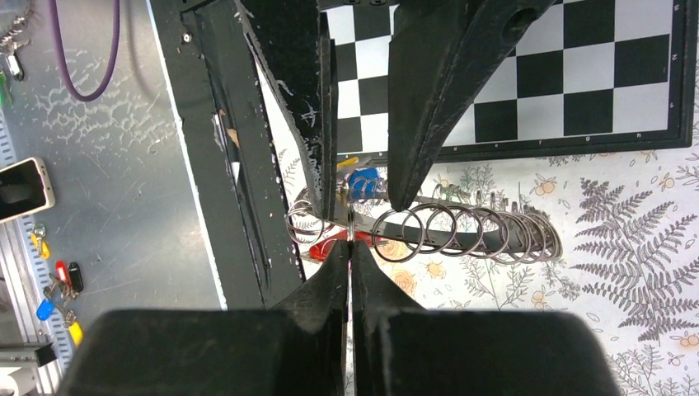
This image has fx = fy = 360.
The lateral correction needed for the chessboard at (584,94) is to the right.
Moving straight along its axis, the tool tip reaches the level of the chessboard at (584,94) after 0.17 meters.
